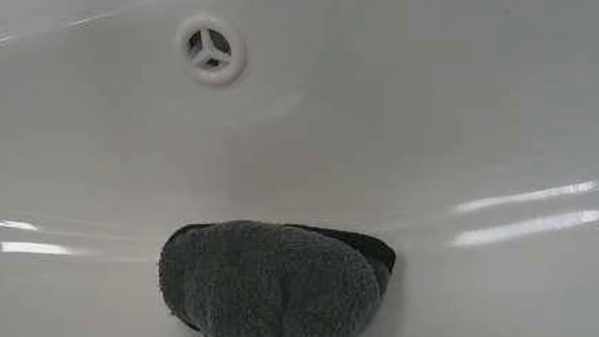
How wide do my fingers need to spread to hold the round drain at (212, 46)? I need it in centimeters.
2.7 centimeters

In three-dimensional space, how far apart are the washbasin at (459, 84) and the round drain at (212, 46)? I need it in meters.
0.095 meters

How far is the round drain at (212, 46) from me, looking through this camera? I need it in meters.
0.217 meters

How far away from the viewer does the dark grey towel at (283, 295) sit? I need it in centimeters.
16.9 centimeters

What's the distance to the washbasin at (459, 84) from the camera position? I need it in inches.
7.7 inches

